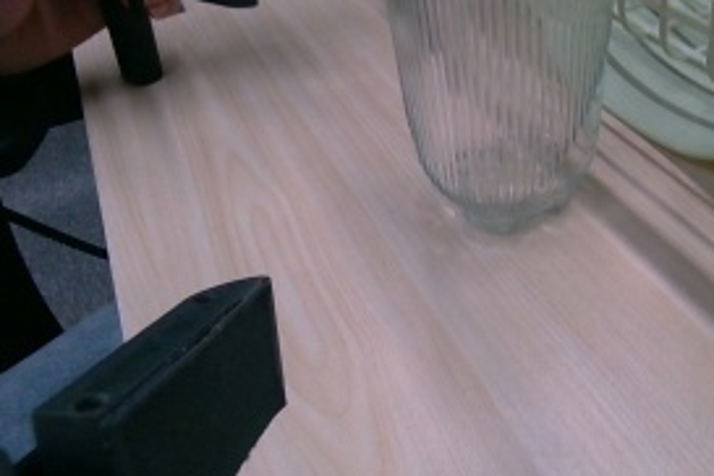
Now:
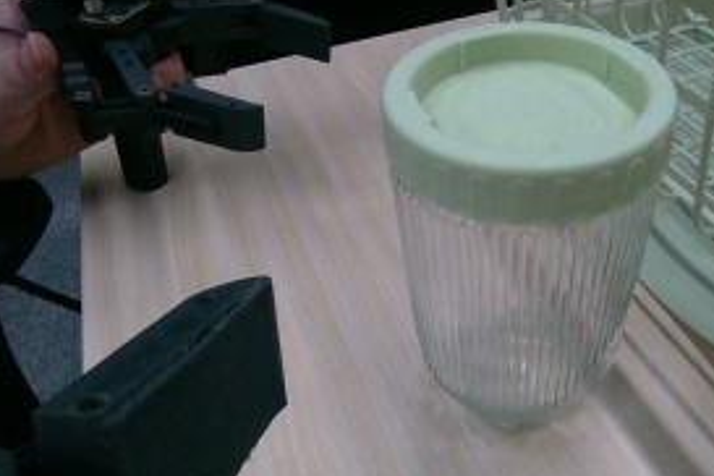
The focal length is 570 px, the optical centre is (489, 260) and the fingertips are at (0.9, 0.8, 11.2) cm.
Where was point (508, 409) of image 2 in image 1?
[499, 203]
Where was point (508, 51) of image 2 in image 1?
out of view
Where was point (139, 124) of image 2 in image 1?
out of view
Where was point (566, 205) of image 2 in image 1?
out of view
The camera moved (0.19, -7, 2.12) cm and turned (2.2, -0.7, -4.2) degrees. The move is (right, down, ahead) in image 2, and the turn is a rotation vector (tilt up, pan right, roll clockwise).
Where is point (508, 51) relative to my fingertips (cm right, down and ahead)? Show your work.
Same point in image 1: out of view, so can't triangulate
Depth ≈ 17.8 cm
Right of the camera = (x - centre x) × depth / focal length = (508 - 489) × 17.8 / 570 = 0.6 cm
Down from the camera = (y - centre y) × depth / focal length = (51 - 260) × 17.8 / 570 = -6.5 cm
Offset = (right, down, depth) - fingertips = (0.6, -6.5, 17.8) - (0.9, 0.8, 11.2) = (-0.3, -7.3, 6.6) cm
If I closed now, would that point be between the fingertips? no
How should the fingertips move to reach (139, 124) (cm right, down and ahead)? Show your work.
Same point in image 1: out of view, so can't triangulate
Depth ≈ 24.3 cm
Right of the camera ≈ -15.1 cm
Down from the camera ≈ -5.9 cm
Offset = (right, down, depth) - fingertips = (-15.1, -5.9, 24.3) - (0.9, 0.8, 11.2) = (-16.0, -6.7, 13.1) cm
If I closed now, would that point be between the fingertips? no
